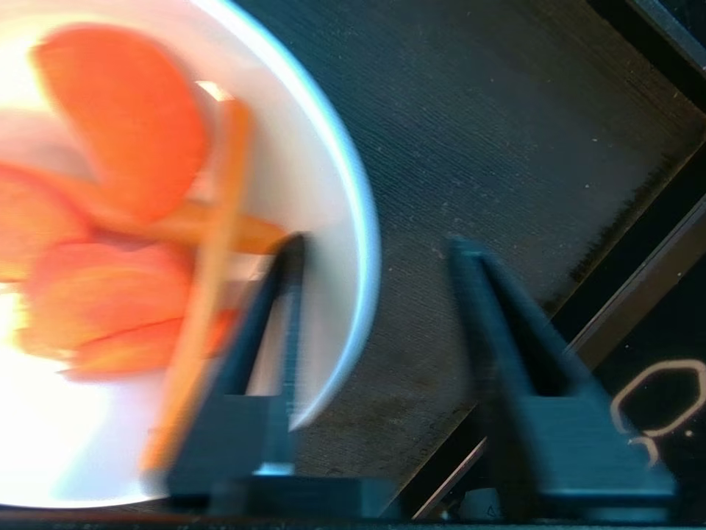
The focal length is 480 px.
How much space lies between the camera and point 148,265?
0.366 ft

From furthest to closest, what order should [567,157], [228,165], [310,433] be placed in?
1. [310,433]
2. [567,157]
3. [228,165]

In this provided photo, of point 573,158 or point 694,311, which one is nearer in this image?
point 573,158

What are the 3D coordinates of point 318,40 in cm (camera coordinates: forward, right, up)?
(11.8, -0.9, 5.6)

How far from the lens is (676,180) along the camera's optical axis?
0.15 meters

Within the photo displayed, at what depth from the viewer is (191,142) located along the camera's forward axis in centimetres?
10.8

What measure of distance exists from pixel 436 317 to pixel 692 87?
3.96 inches

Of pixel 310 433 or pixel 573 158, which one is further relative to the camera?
pixel 310 433

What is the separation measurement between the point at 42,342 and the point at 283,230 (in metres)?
0.07

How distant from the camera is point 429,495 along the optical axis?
7.51 inches

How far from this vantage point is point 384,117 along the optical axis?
0.425ft

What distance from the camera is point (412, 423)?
182 mm

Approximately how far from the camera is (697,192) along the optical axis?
0.481 feet

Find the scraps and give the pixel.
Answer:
(122,125)

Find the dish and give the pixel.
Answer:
[331, 170]

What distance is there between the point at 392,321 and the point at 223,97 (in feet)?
0.29

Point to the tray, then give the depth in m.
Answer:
(496,146), 0.137 m

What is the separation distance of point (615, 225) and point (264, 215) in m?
0.12

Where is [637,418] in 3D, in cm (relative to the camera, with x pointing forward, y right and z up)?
(21.2, 12.7, -6.9)

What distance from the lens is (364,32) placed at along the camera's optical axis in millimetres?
119
